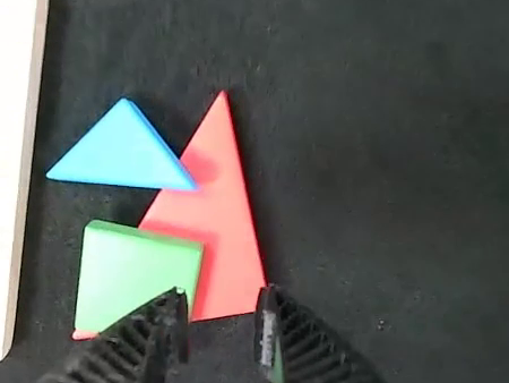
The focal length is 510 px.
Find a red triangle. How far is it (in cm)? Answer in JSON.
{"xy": [212, 215], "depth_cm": 16.0}
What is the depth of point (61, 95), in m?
0.151
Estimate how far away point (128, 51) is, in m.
0.146
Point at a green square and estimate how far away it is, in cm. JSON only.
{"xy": [129, 264], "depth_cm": 15.8}
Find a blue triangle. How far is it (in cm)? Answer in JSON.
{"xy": [121, 151], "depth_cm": 14.8}
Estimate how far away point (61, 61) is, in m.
0.148
